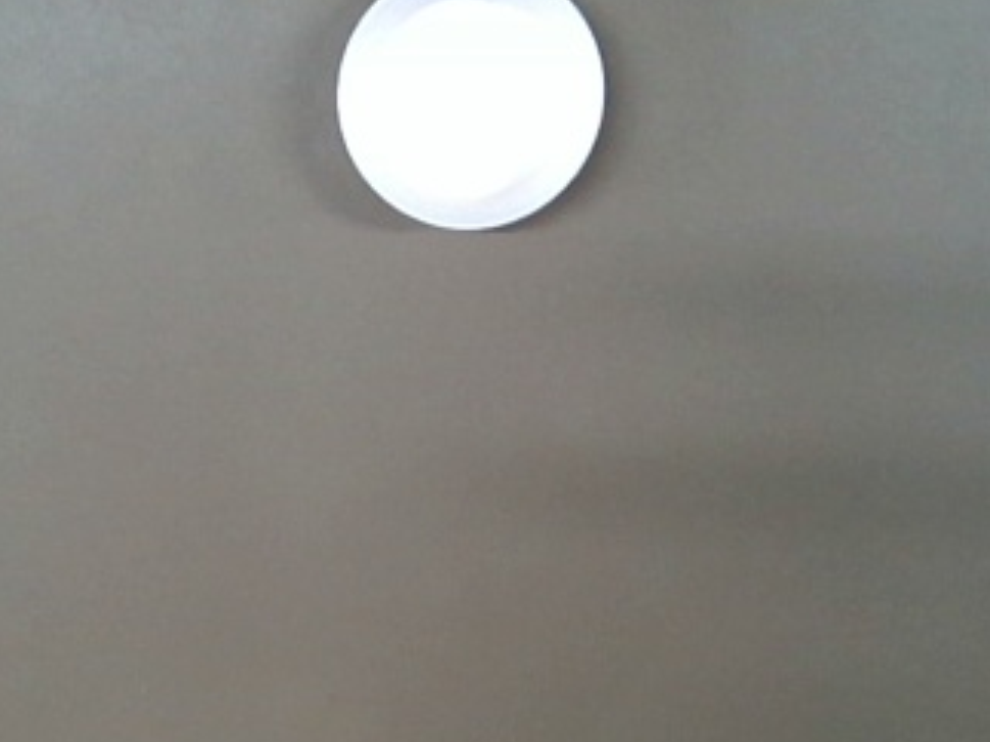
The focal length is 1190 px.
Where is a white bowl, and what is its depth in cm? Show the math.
Pixel: (467, 93)
Endpoints: (338, 93), (602, 93)
Size in pixels = 602 - 338 = 264 px
Real size ~ 12.3 cm
Distance from the camera = focal length * real size / size in pixels = 1190 * 12.3 / 264 = 55.4 cm
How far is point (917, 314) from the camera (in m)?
0.58
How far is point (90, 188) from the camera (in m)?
0.59
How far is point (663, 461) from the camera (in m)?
0.60
